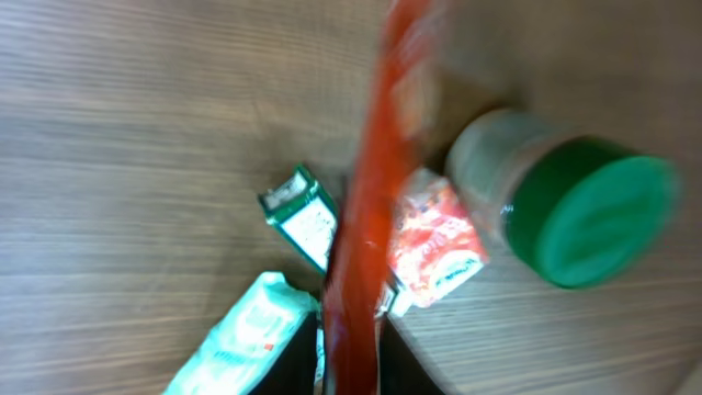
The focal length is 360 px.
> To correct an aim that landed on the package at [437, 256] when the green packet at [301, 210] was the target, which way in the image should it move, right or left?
left
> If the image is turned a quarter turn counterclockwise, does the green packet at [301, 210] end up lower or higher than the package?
lower
